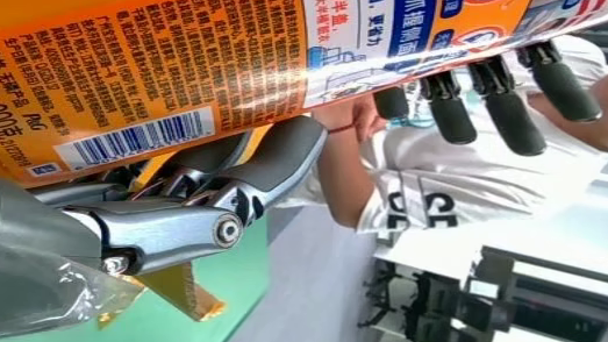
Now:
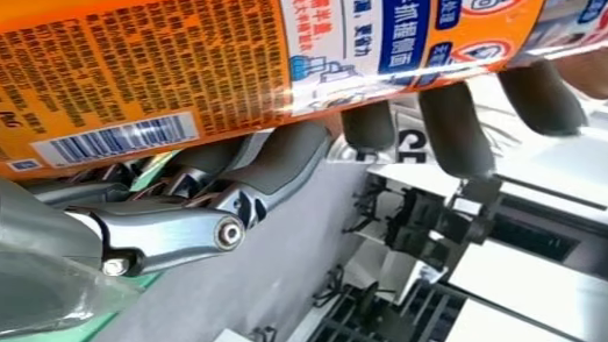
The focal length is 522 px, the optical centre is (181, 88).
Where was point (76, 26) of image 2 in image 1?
moved
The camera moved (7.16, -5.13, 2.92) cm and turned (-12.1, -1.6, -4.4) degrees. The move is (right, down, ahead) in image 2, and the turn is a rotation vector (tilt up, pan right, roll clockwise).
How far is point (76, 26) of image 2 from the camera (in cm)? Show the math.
In image 1: it moved, so can't triangulate
Depth ~ 11.1 cm
